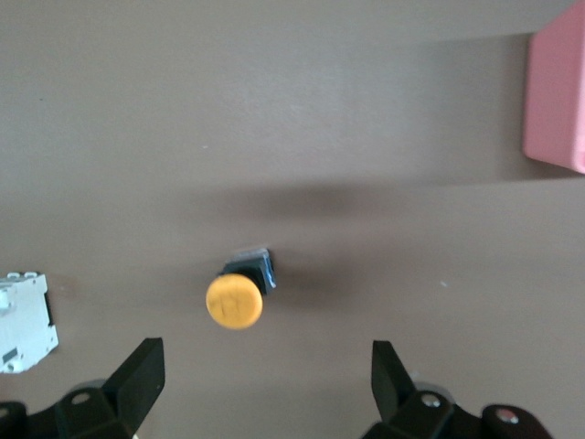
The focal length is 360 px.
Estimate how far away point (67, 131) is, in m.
0.30
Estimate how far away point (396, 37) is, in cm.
27.3
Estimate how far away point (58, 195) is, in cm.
31.4
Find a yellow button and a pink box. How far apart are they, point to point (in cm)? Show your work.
Yellow button: pixel (234, 297), depth ≈ 23.9 cm
Pink box: pixel (555, 91), depth ≈ 23.8 cm
Difference across the image ≈ 25.9 cm
Depth difference = 23.9 − 23.8 = 0.1 cm
Distance = √(difference across the image² + depth difference²) = √(25.9² + 0.1²) = 25.9 cm
